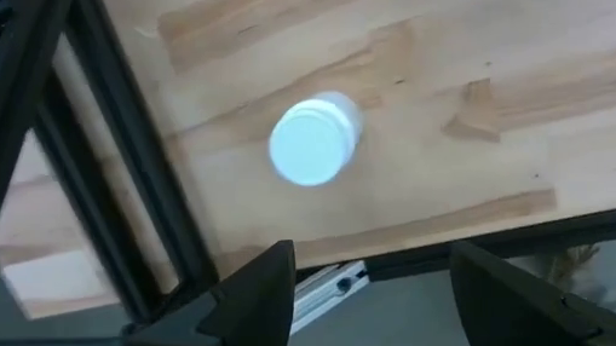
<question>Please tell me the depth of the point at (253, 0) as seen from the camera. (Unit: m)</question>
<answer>The depth is 0.232 m.</answer>
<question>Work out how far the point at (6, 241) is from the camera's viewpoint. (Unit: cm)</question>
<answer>It's 32.7 cm away.</answer>
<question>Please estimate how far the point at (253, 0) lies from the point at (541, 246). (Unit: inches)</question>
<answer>Somewhere around 9.0 in.</answer>
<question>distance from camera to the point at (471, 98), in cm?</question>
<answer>The depth is 22.1 cm.</answer>
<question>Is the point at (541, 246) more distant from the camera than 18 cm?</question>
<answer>Yep.</answer>
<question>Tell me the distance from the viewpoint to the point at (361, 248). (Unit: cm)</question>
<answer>That's 26.4 cm.</answer>
